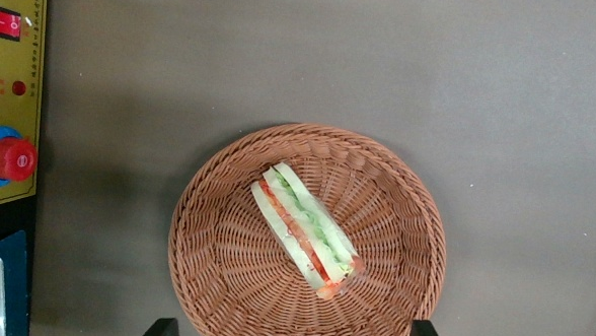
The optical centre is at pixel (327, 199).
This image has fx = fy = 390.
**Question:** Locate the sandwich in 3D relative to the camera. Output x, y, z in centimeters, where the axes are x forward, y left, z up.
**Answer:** (36.4, 2.1, -2.5)

